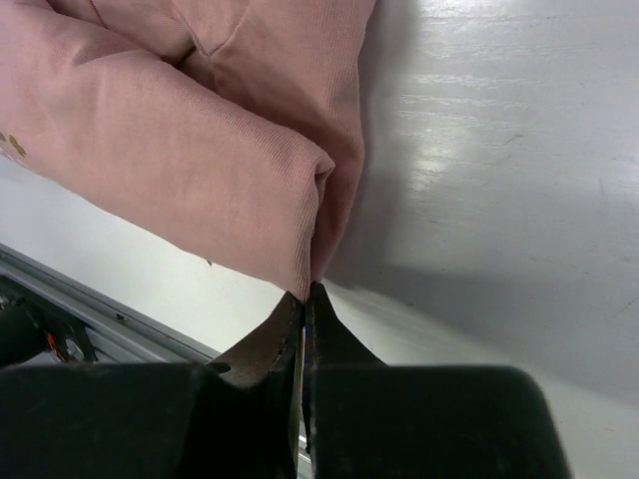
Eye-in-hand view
From where the picture was taken, pixel <436, 92> is about 10.8 cm away.
The camera sees pixel <610, 176> at a depth of 9.4 cm.
In this image, the depth of pixel <579, 190> is roughly 9.9 cm.
Of pixel <148, 300> and pixel <185, 102>, the one farther from the camera is pixel <148, 300>.
From the viewpoint of this photo, pixel <293, 111> is 12.4 cm away.
Seen from the camera, pixel <258, 227> lies at a depth of 12.5 cm.
Measured in 3D, the distance from pixel <148, 300> to pixel <579, 190> is 24.8 cm.
